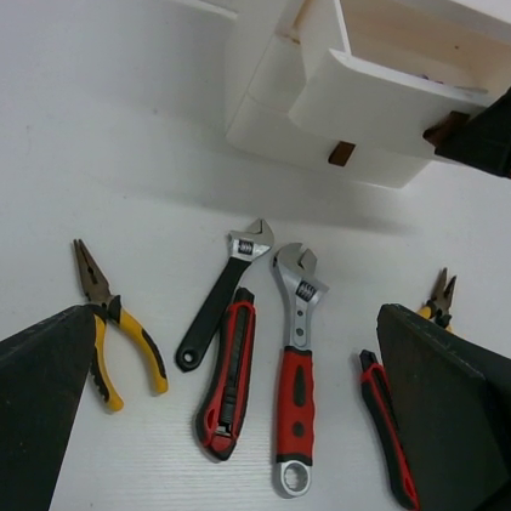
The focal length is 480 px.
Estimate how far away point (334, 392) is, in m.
0.47
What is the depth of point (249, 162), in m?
0.57
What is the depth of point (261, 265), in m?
0.51
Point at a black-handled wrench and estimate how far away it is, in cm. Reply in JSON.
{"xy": [254, 243], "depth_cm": 50.5}
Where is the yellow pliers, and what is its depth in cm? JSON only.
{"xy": [106, 304], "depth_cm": 41.7}
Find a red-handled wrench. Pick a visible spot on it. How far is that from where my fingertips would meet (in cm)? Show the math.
Where the fingertips would meet: pixel (234, 315), depth ~ 14.9 cm
Red-handled wrench: pixel (294, 265), depth ~ 50.7 cm
Ahead = object depth - fingertip depth = 50.7 - 14.9 = 35.8 cm
Right of the fingertips ~ 5.0 cm
Down from the fingertips ~ -1.4 cm
Distance = sqrt(ahead**2 + right**2 + down**2) = sqrt(35.8**2 + 5.0**2 + (-1.4)**2) = 36.2 cm
